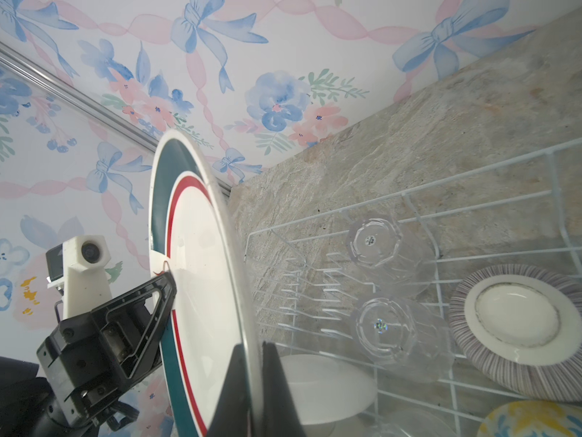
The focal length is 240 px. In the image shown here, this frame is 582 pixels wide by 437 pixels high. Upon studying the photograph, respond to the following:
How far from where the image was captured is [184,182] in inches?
5.51

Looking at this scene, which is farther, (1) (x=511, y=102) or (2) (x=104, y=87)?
(2) (x=104, y=87)

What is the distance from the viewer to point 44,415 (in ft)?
0.59

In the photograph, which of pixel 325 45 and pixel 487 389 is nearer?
pixel 487 389

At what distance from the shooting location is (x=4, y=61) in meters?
0.48

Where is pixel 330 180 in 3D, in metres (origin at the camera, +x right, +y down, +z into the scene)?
(0.080, -0.080, 0.565)

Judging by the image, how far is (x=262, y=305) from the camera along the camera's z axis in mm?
550

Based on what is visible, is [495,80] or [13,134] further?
[13,134]

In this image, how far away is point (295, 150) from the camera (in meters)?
0.68

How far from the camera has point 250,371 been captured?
0.234ft

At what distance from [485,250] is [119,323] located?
0.41 meters

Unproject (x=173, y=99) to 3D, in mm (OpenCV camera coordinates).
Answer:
(-299, -281, 581)

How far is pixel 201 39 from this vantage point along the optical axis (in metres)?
0.45

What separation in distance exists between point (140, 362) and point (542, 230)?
42.6 cm

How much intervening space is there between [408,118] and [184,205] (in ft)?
1.55

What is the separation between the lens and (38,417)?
18.1 centimetres

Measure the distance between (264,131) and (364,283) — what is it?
0.43 metres
